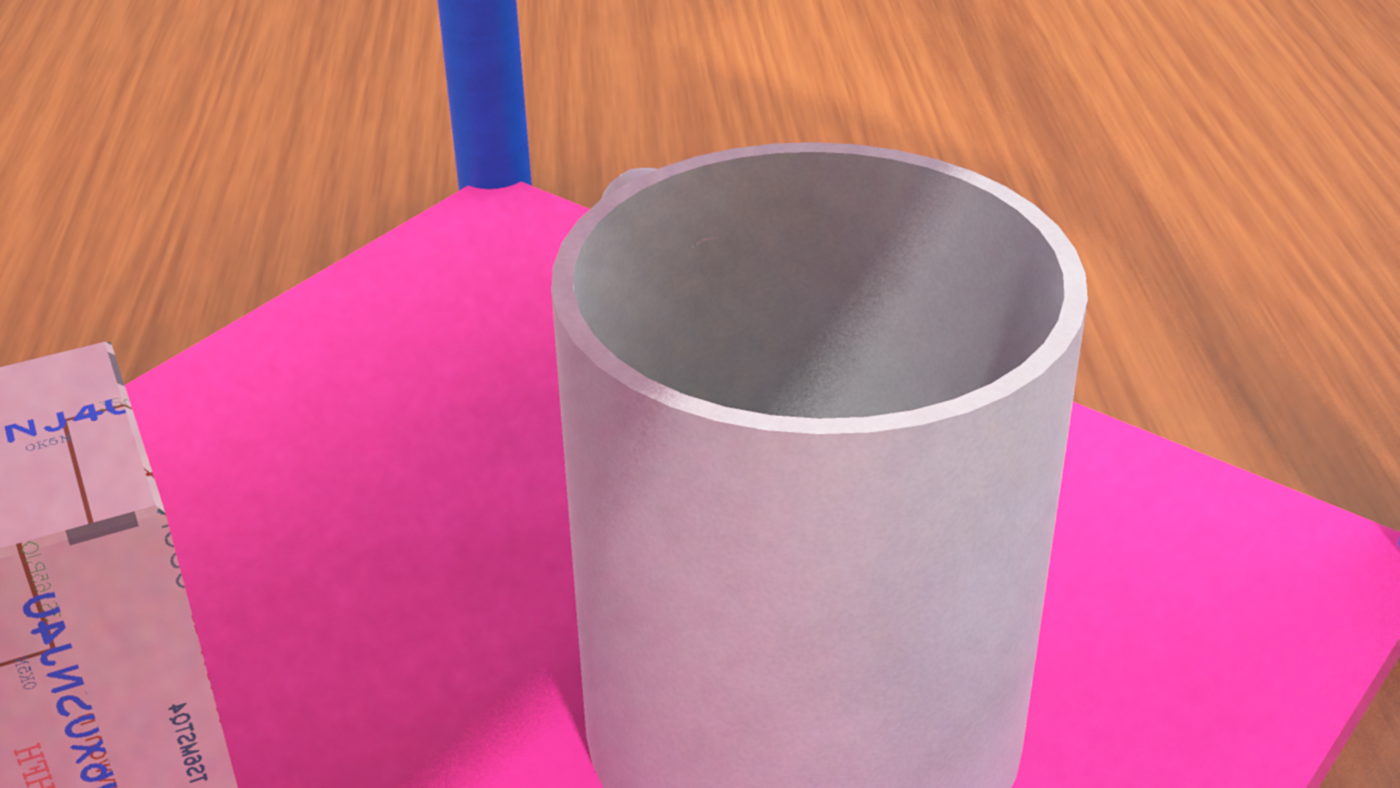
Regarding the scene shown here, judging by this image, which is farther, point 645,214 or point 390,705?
point 390,705

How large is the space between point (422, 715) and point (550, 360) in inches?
4.09

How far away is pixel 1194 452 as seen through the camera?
34.4 centimetres

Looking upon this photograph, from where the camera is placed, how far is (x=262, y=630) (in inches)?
12.11

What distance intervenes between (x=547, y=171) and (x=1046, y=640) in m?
0.213

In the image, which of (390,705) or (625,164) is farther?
(625,164)

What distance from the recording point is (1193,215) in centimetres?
43.7

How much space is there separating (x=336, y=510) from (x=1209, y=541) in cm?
16.7

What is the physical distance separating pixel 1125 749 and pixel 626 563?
0.099 meters

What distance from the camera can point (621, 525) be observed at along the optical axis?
23.2 cm

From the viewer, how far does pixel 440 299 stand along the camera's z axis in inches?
15.46

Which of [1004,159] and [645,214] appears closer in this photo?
[645,214]

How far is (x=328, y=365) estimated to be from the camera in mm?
373

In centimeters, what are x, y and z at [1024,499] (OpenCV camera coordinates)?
(4.3, 1.4, 22.9)

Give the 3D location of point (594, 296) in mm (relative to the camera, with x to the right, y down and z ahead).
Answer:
(-15, -14, 252)

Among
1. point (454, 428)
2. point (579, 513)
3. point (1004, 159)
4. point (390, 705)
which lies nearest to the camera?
point (579, 513)

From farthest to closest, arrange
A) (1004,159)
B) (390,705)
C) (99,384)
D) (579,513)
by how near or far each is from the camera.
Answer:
(1004,159)
(390,705)
(579,513)
(99,384)

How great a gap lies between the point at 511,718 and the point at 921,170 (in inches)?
4.49

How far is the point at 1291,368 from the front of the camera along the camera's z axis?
15.10 inches

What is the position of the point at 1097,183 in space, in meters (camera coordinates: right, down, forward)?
(0.104, -0.055, 0.450)

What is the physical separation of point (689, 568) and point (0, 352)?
23.4cm

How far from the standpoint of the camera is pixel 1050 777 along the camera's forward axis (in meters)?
0.278

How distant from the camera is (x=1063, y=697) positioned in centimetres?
29.2
